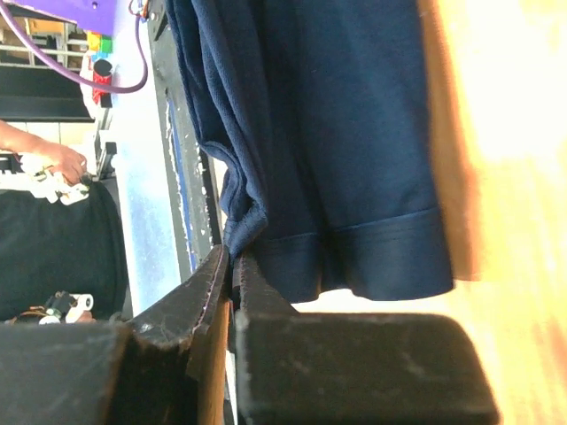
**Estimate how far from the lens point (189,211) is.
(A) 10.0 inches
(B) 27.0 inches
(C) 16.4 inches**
(C) 16.4 inches

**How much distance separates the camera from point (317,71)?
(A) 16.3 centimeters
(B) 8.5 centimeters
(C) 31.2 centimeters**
(A) 16.3 centimeters

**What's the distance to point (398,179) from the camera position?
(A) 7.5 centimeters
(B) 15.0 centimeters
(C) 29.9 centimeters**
(B) 15.0 centimeters

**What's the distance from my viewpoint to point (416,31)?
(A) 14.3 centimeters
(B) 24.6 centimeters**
(A) 14.3 centimeters

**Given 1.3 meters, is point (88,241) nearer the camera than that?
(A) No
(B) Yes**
(B) Yes

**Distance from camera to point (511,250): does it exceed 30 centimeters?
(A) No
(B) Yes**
(A) No

